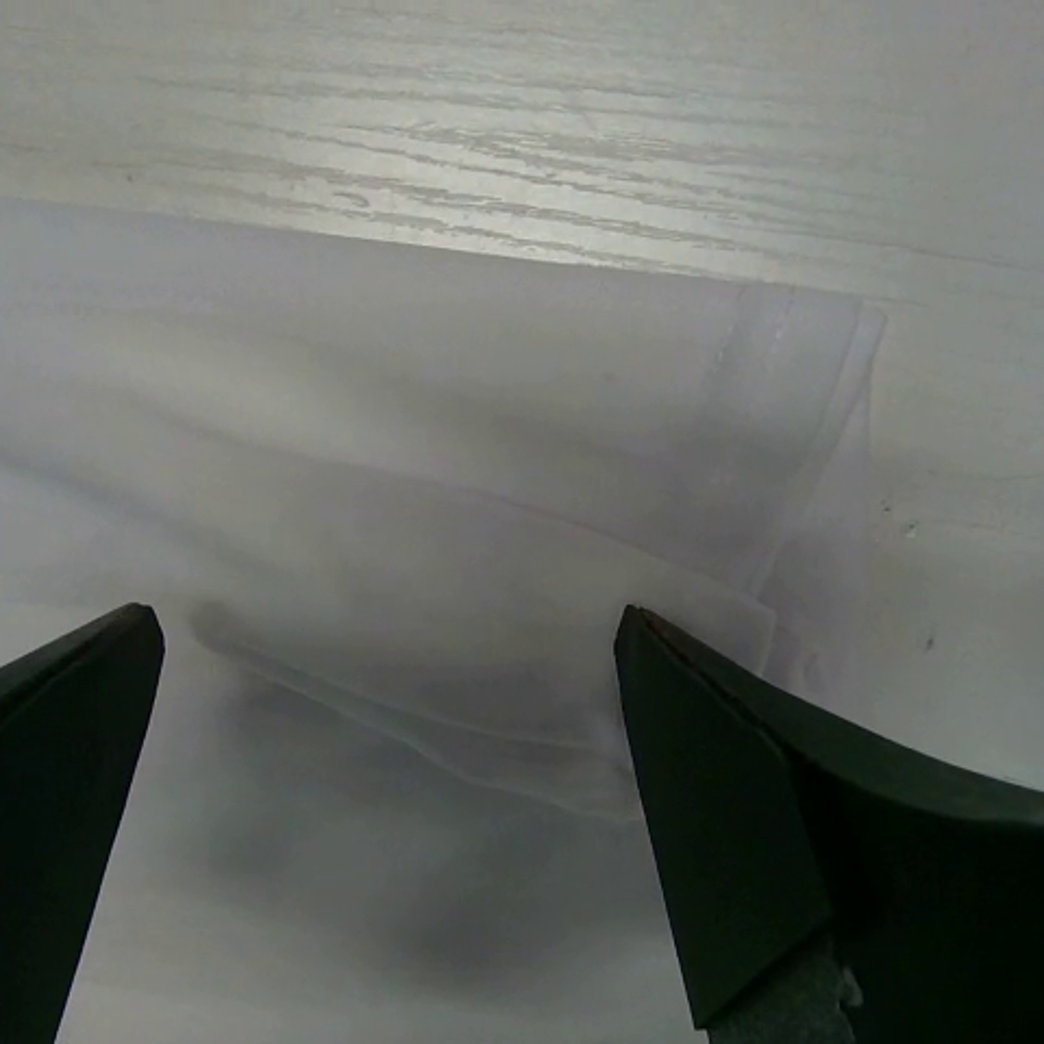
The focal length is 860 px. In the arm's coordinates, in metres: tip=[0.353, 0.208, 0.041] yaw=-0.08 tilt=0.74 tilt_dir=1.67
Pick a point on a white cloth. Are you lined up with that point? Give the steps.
White cloth: pixel (390, 477)
Where the gripper would land if lowered straight down: (413, 595)
Error right in the image ≈ -0.005 m
Error up in the image ≈ 0.024 m
Image right, in the arm's axes = (cos(yaw), sin(yaw)) = (cos(-0.08), sin(-0.08)) = (0.997, -0.080)
Image up, in the arm's axes = (-sin(yaw), cos(yaw)) = (0.080, 0.997)
Move = error right · image right + error up · image up = -0.005 · (0.997, -0.080) + 0.024 · (0.080, 0.997) = (-0.003, 0.024) m
Goal = tip + move = (0.353, 0.208) + (-0.003, 0.024) = (0.350, 0.232) m
Length of the move = √((-0.003)² + 0.024²) = 0.024 m
Lined up (within 0.02 m)? 0.024 ≥ 0.02, so no
